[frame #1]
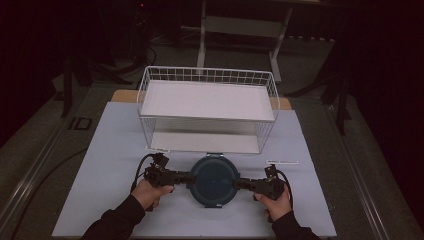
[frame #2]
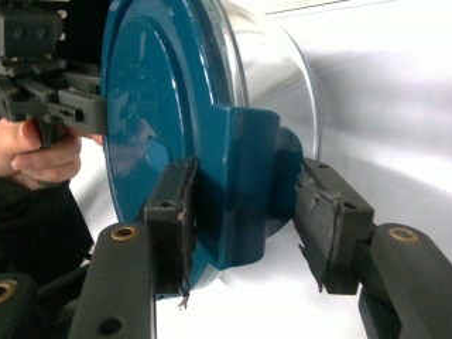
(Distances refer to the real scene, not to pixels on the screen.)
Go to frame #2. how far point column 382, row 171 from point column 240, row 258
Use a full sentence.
A string stretched from point column 382, row 171 to point column 240, row 258 would measure 0.090 m.
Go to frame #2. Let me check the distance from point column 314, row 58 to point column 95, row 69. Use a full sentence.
Point column 95, row 69 lies at a distance from point column 314, row 58 of about 0.180 m.
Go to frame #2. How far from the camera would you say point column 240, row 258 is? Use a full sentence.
Measured from the camera, point column 240, row 258 is 0.091 m away.
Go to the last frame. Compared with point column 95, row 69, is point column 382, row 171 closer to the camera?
yes
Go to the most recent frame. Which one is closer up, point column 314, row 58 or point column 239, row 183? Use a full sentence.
Measured from the camera, the closer of point column 314, row 58 and point column 239, row 183 is point column 239, row 183.
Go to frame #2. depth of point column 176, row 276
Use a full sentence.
The estimated depth of point column 176, row 276 from the camera is 0.067 m.
